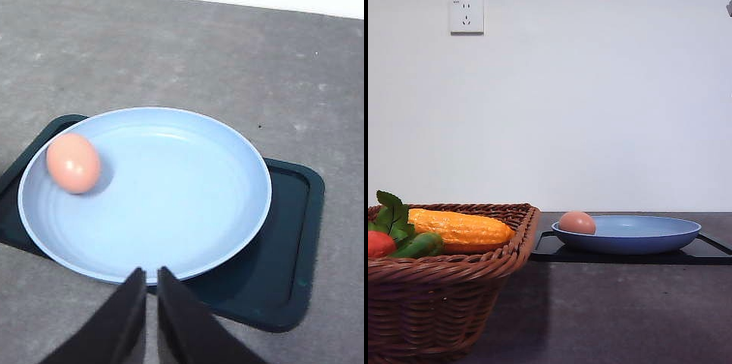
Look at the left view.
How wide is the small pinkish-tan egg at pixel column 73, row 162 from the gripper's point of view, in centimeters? 5.0 centimeters
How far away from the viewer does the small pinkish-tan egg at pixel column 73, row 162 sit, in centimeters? 35.0 centimeters
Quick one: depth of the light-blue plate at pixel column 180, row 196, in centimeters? 37.1 centimeters
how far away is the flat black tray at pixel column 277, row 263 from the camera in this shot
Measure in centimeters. 32.5 centimeters
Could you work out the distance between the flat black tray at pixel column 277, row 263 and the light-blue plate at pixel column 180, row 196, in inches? 3.7 inches
